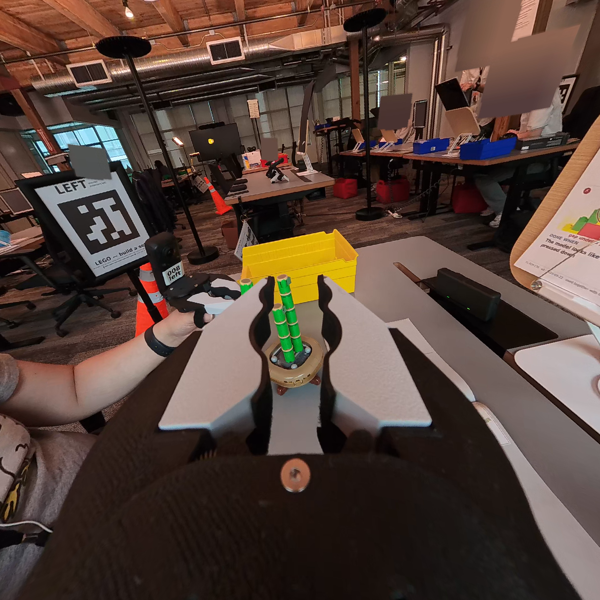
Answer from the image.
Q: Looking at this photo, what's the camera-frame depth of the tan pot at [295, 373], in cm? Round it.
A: 37 cm
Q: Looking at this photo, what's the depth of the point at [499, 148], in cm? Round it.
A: 178 cm
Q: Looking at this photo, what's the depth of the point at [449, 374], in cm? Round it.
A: 38 cm
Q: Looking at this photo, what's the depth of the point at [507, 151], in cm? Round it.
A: 182 cm
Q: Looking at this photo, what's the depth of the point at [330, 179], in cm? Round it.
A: 172 cm
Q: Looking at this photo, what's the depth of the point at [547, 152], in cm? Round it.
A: 175 cm
